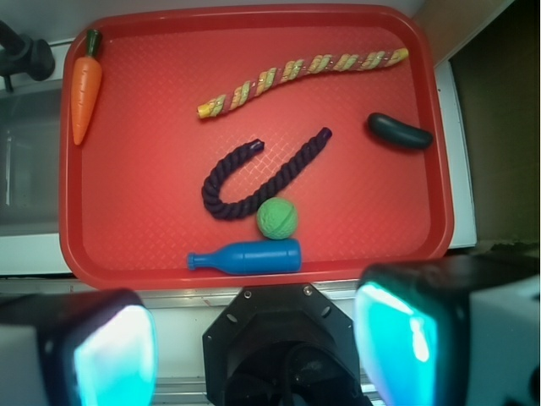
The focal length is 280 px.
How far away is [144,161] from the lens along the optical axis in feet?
0.983

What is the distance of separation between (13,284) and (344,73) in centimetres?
46.2

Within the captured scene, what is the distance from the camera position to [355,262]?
0.291 m

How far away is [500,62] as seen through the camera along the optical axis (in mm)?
249

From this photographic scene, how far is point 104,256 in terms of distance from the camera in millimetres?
293

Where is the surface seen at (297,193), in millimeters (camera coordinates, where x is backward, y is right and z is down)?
(-298, 43, -15)

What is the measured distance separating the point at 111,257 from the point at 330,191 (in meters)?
0.246

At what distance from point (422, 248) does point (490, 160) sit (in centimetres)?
12.1

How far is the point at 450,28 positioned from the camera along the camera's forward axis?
0.261 meters

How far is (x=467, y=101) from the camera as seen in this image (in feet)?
0.994

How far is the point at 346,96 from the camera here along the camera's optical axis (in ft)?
1.006

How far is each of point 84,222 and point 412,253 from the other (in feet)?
1.177

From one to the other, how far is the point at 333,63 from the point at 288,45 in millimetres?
57

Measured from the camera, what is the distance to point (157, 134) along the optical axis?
30.1cm

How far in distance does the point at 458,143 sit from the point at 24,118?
0.533m

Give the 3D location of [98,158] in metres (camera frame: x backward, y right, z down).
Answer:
(-0.299, -0.174, -0.053)

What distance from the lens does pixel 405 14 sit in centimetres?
30.5

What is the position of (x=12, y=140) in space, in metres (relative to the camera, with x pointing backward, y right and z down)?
(-0.324, -0.308, -0.083)
